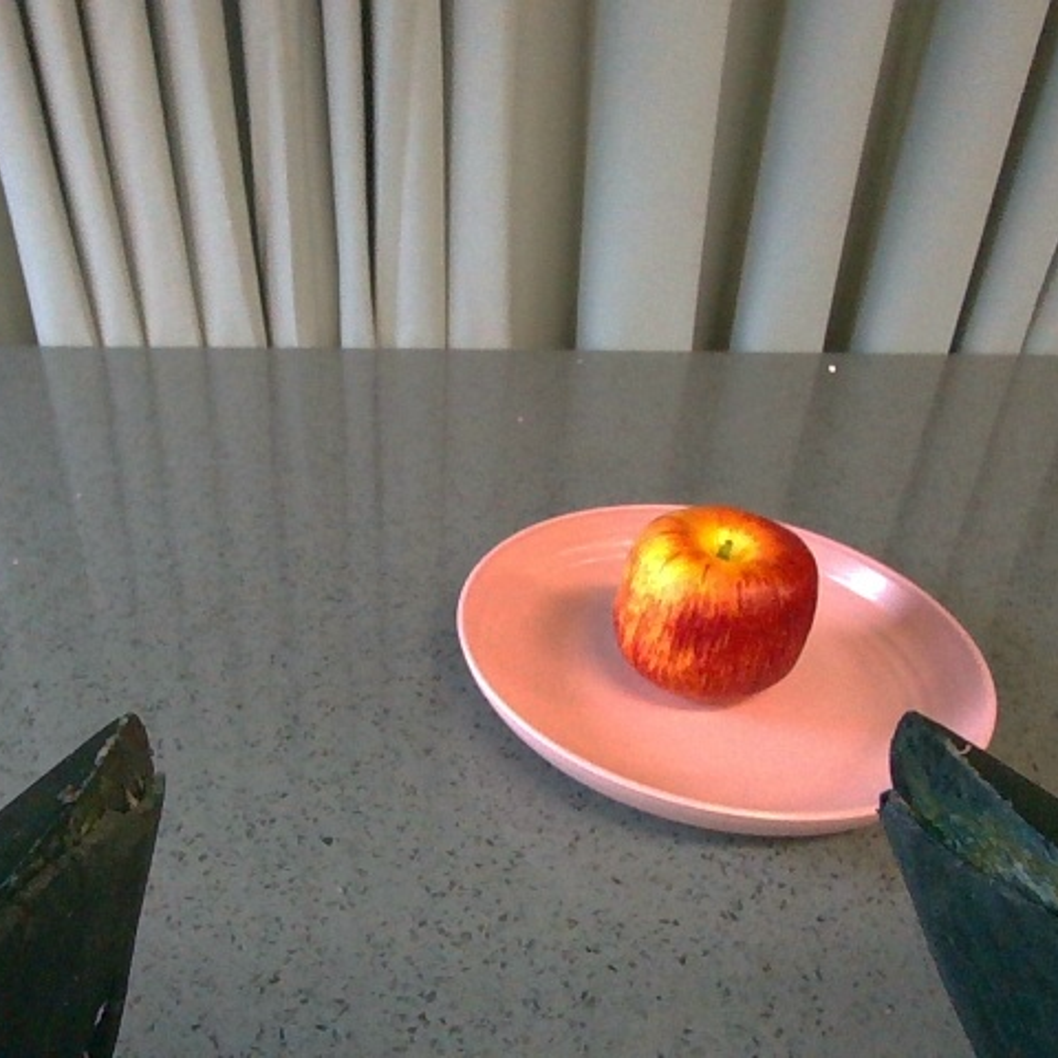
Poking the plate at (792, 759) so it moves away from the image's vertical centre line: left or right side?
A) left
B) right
A
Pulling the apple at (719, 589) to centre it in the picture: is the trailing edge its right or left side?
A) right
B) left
A
